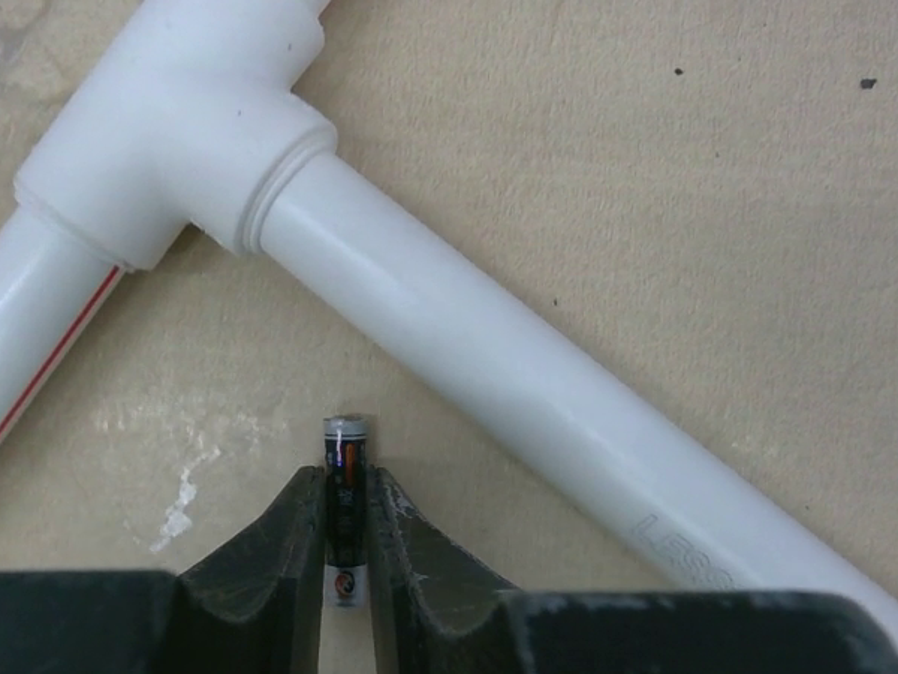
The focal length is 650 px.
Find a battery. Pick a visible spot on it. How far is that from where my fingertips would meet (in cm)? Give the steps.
Where the fingertips would meet: at (346, 483), depth ≈ 14.8 cm
Battery: at (344, 427), depth ≈ 14.2 cm
Forward = object depth - fingertip depth = 14.2 - 14.8 = -0.6 cm
Right of the fingertips ≈ 0.0 cm
Down from the fingertips ≈ -1.3 cm
Distance = sqrt(forward^2 + right^2 + down^2) = sqrt((-0.6)^2 + 0.0^2 + (-1.3)^2) = 1.4 cm
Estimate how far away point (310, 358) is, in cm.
15.5
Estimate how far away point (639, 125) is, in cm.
14.9
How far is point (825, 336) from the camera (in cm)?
14.4
